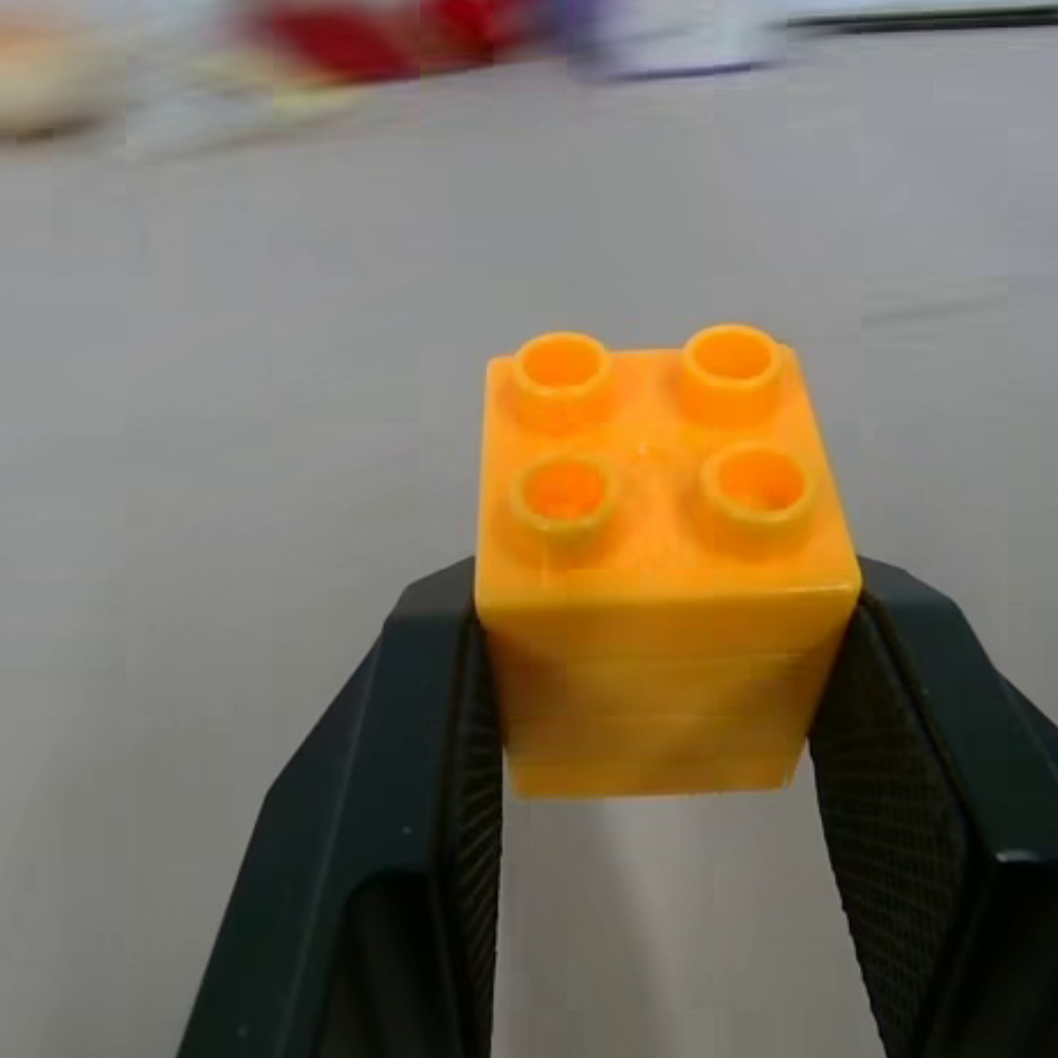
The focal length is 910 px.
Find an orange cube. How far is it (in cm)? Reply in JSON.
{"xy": [666, 561], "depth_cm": 7.7}
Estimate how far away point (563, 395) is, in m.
0.084
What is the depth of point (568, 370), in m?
0.089
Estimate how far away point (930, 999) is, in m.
0.064
